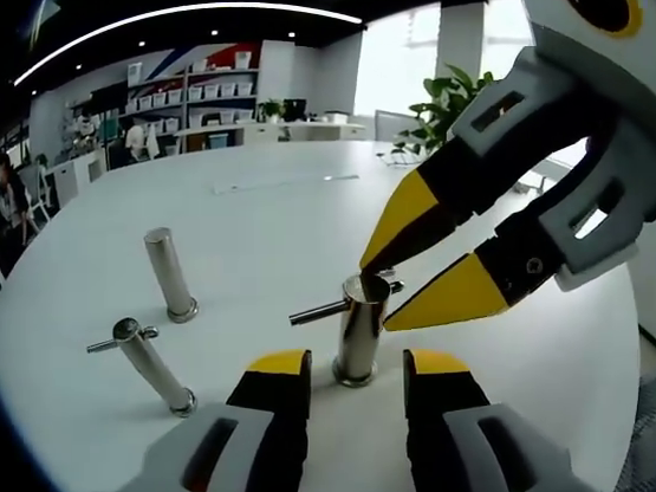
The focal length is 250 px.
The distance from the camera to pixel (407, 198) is 9.4 cm.
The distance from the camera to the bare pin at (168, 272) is 13.7 cm.
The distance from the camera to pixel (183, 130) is 261.1 cm.
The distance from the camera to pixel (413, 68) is 255.7 cm.
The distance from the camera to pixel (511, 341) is 14.2 cm.
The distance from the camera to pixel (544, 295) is 18.6 cm.
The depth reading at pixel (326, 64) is 423.7 cm.
